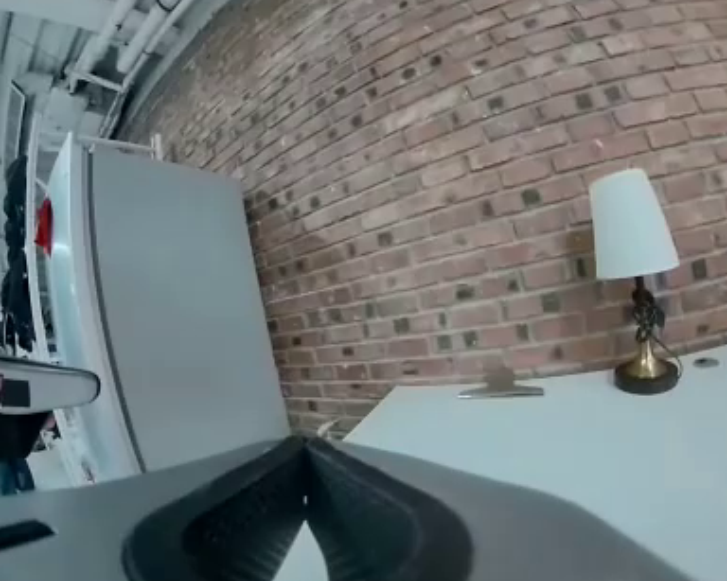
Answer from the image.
Q1. what is distance of pixel (95, 265) to the camera
Measure in cm.
A1. 42.8cm

Q2. Let me check the distance from pixel (502, 195) to pixel (315, 123). Measure in cm.
A2. 57.9cm

Q3. Identify whichever of the tall white cabinet @ (169, 316) and pixel (489, 334) lies farther from the camera.
A3. pixel (489, 334)

